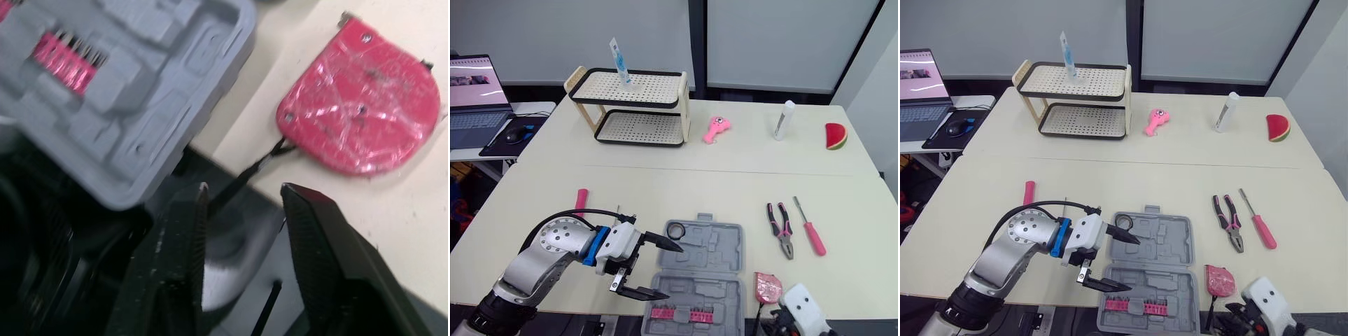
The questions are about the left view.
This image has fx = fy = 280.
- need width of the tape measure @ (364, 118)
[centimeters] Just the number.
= 6.0
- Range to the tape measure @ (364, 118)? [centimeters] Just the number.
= 12.0
